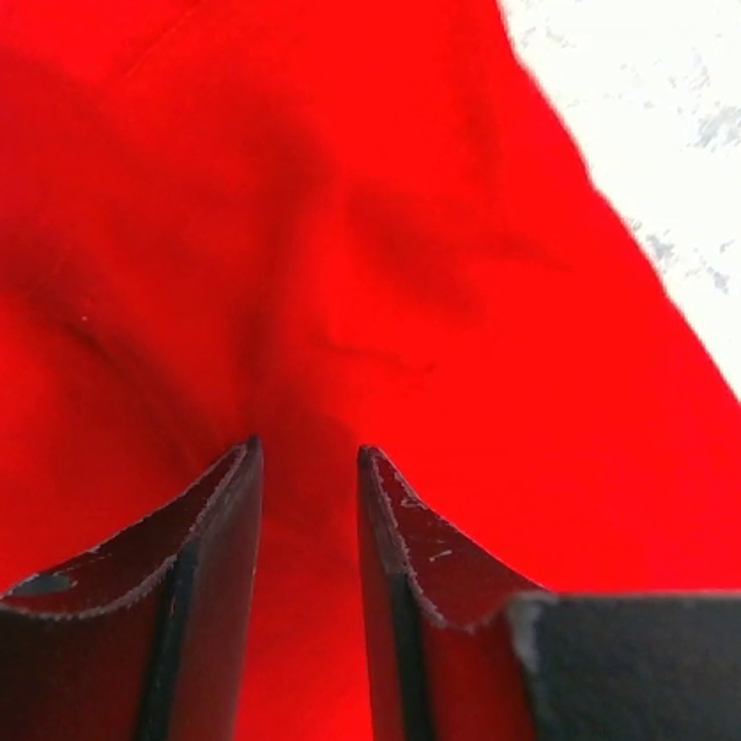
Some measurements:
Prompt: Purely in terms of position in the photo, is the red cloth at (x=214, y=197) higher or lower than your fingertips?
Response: Higher

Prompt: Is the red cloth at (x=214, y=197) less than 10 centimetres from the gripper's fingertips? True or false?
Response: True

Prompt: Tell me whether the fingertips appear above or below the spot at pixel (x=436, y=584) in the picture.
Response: Above

